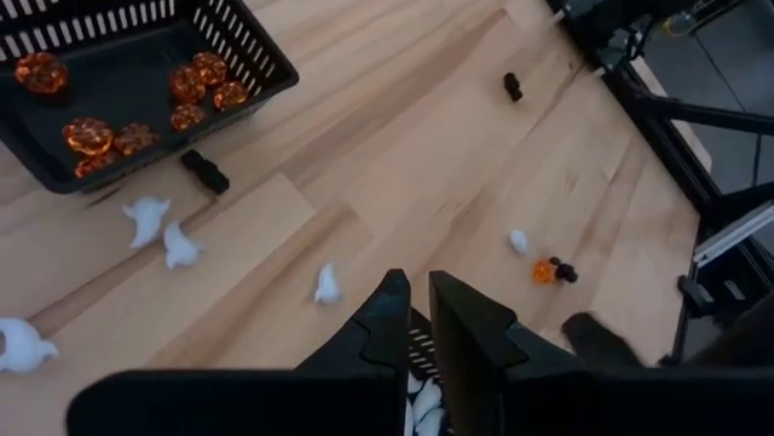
Would the white ghost near <149, 210> get closer to the centre if the camera's view shifted left?
yes

After exchanging the two side halves of this picture, would the right half contain the white ghost near <149, 210>?
yes

